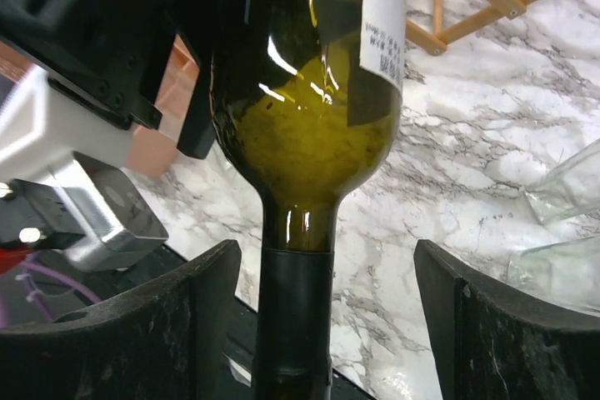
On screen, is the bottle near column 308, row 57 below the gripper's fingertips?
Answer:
No
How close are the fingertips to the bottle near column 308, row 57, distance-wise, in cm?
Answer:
Approximately 7.4 centimetres
